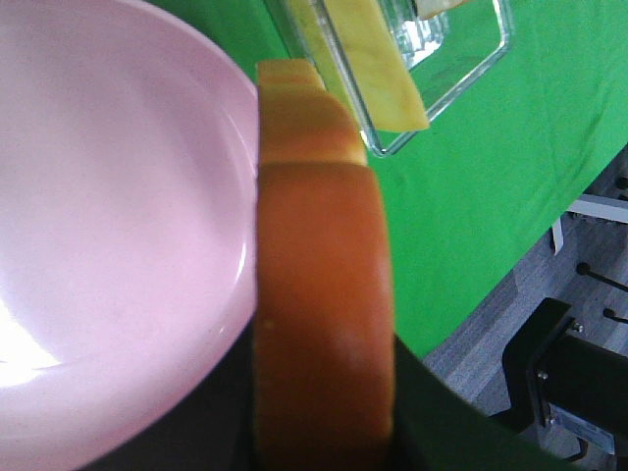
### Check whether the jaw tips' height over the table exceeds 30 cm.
nope

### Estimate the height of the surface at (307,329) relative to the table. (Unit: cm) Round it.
Its height is 19 cm.

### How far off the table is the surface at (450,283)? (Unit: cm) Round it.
Its height is 0 cm.

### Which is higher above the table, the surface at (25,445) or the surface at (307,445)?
It's the surface at (307,445).

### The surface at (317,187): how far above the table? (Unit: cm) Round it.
Its height is 18 cm.

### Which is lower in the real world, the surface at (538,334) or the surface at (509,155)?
The surface at (509,155) is lower.

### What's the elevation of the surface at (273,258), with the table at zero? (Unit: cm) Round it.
Its height is 18 cm.

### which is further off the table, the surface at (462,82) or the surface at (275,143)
The surface at (275,143) is higher.

